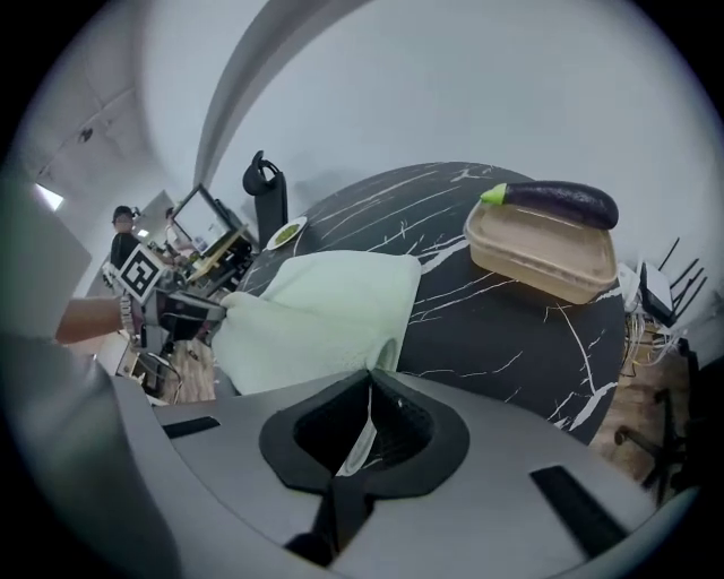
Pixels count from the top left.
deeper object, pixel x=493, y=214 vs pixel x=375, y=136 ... Pixel x=375, y=136.
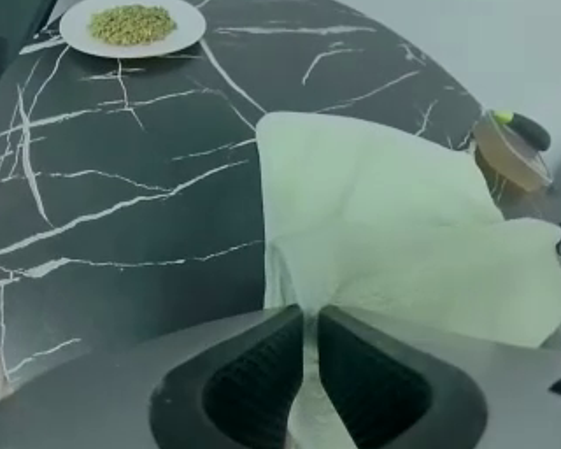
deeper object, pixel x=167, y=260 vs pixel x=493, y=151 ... Pixel x=493, y=151.
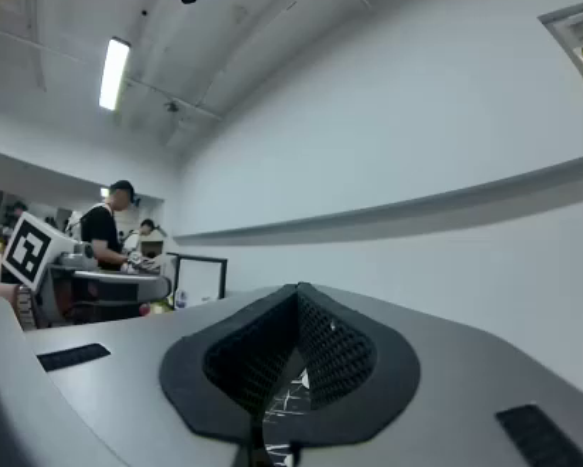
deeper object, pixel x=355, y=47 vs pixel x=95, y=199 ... Pixel x=95, y=199.
